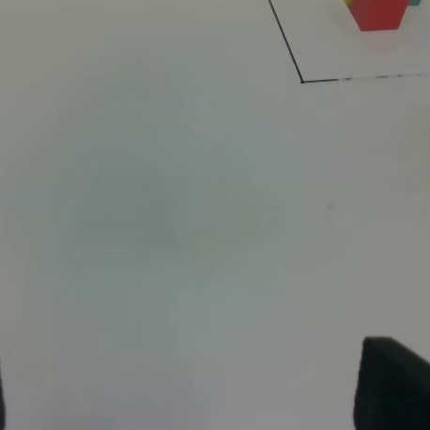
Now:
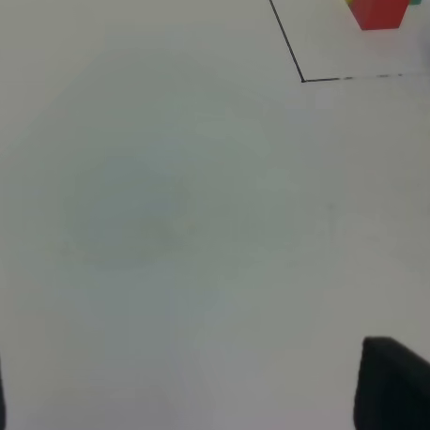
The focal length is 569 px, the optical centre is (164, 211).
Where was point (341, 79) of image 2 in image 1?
[340, 80]
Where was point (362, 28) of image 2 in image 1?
[362, 29]
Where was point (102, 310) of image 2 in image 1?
[103, 311]
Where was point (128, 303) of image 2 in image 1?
[128, 304]
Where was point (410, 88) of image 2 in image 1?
[410, 89]
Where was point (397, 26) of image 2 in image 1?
[396, 27]
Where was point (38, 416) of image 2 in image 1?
[39, 417]
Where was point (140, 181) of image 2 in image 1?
[140, 182]
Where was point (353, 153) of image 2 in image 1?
[353, 154]
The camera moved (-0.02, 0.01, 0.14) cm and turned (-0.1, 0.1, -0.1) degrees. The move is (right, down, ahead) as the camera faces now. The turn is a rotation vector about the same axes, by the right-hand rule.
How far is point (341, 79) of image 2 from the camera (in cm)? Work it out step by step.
In image 1: (340, 80)
Lens distortion: small
Corrected for the turn = (340, 80) rotated by (0.1, -0.1, 0.1) degrees = (339, 79)
Disparity in x = 339 − 341 = -2 px, too small to triangulate
Depth ≈ 53.8 cm
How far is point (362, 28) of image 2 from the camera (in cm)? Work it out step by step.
In image 1: (362, 29)
Lens distortion: small
Corrected for the turn = (362, 29) rotated by (0.1, -0.1, 0.1) degrees = (361, 28)
Disparity in x = 361 − 362 = -1 px, too small to triangulate
Depth ≈ 59.2 cm
